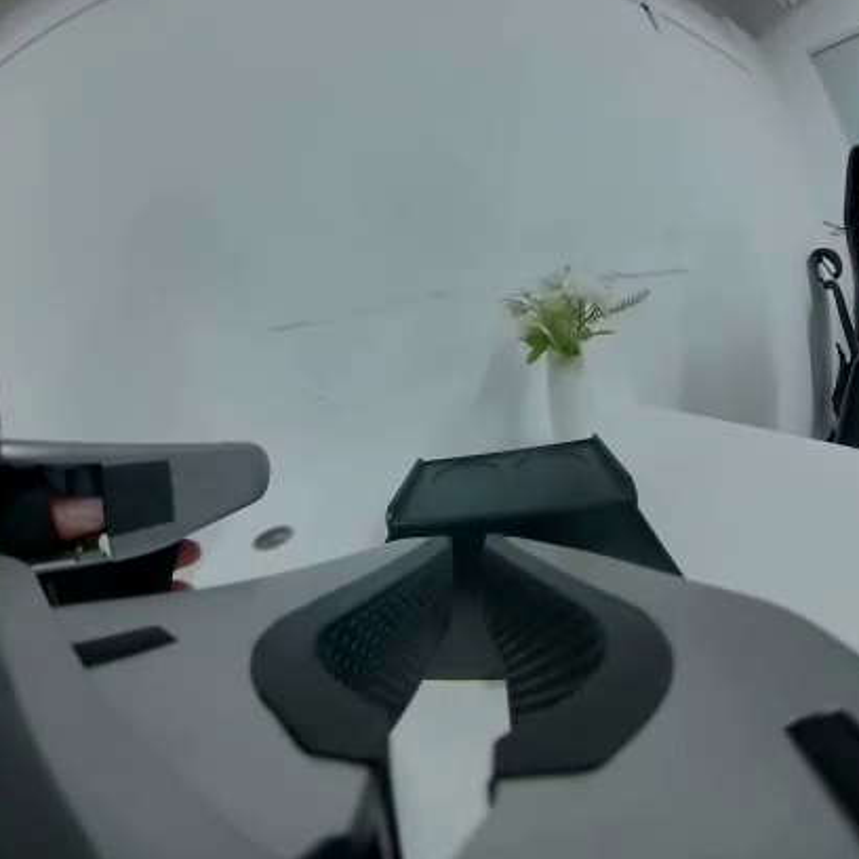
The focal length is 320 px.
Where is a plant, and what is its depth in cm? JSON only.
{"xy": [567, 310], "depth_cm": 39.9}
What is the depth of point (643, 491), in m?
0.37
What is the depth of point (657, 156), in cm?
65.1
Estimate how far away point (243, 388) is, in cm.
45.1
